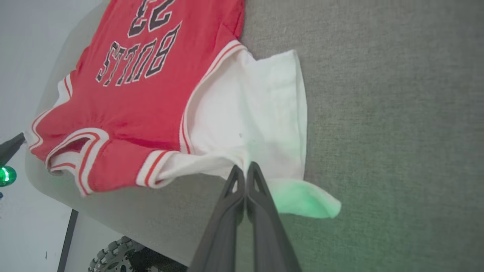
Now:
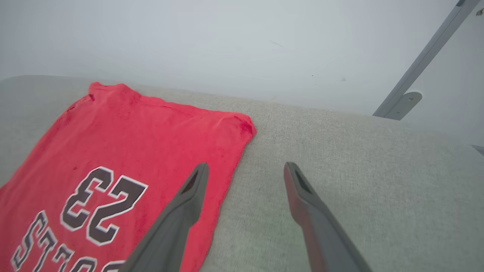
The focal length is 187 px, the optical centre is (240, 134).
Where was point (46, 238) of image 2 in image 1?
[119, 53]
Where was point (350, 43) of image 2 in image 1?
out of view
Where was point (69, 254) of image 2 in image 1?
[137, 48]
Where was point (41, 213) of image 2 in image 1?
[113, 43]
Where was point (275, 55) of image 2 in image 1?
out of view
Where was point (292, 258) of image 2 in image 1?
out of view
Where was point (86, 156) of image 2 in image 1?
[136, 1]
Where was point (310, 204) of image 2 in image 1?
on the gripper
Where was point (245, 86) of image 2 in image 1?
out of view
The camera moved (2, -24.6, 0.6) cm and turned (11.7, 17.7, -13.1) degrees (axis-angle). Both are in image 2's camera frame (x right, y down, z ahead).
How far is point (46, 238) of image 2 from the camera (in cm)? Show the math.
In image 1: (119, 53)
Lens distortion: too large to triangulate
Estimated depth ≈ 22.1 cm
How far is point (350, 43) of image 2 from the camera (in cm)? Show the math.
In image 1: out of view, so can't triangulate
Estimated depth ≈ 30.9 cm
